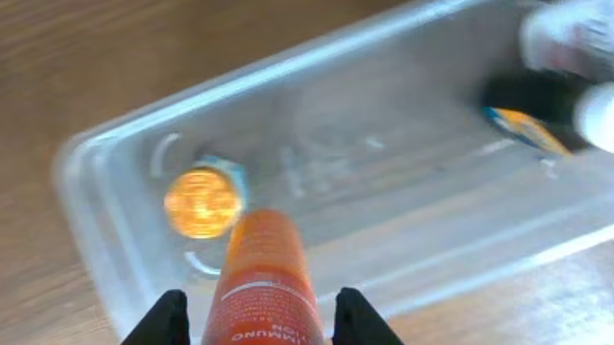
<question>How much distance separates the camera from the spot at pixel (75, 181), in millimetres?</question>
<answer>Seen from the camera, the spot at pixel (75, 181) lies at a depth of 330 millimetres.</answer>
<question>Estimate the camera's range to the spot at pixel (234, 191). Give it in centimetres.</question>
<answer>The range from the camera to the spot at pixel (234, 191) is 28.0 centimetres.</answer>
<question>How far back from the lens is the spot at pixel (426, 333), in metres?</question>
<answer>The distance from the camera to the spot at pixel (426, 333) is 0.358 metres.</answer>
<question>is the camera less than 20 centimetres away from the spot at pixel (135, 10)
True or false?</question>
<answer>False</answer>
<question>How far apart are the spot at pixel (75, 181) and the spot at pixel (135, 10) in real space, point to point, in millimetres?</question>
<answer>The spot at pixel (75, 181) and the spot at pixel (135, 10) are 122 millimetres apart.</answer>
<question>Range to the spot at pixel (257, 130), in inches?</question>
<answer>The spot at pixel (257, 130) sits 13.0 inches from the camera.</answer>
